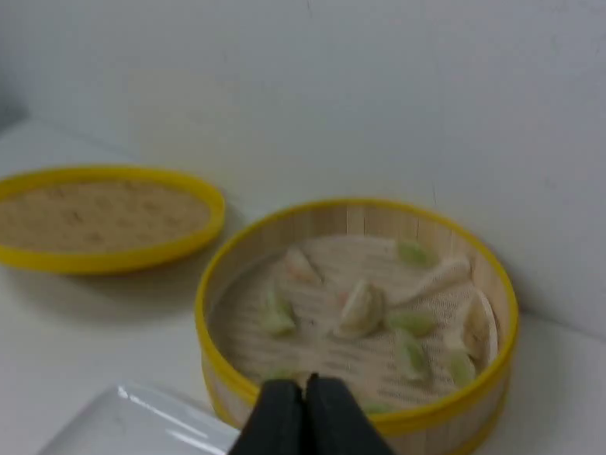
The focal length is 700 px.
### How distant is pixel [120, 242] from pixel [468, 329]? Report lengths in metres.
Approximately 0.356 m.

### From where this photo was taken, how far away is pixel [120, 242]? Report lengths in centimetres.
About 71.1 cm from the camera.

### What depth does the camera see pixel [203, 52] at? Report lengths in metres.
Pixel [203, 52] sits about 0.705 m away.

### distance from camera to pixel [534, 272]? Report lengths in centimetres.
62.9 cm.

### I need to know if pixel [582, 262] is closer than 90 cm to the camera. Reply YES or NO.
YES

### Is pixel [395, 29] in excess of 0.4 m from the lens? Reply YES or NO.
YES

